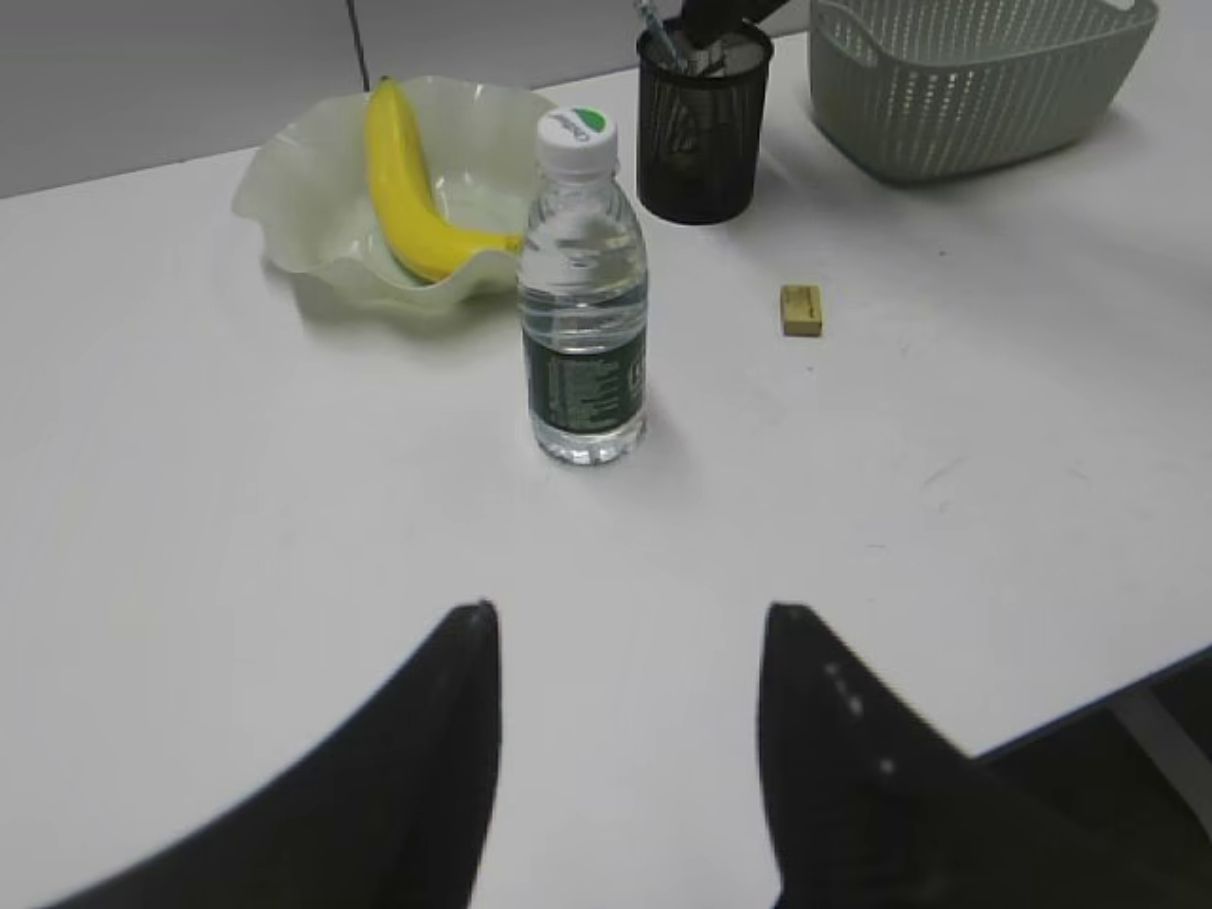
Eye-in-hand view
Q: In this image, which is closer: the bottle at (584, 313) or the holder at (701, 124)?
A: The bottle
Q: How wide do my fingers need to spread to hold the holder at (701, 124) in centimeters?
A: 7.6 cm
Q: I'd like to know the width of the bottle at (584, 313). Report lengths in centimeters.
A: 5.5 cm
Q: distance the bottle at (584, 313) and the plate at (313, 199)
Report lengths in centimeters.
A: 28.0 cm
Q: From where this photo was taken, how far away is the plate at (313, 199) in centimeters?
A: 58.2 cm
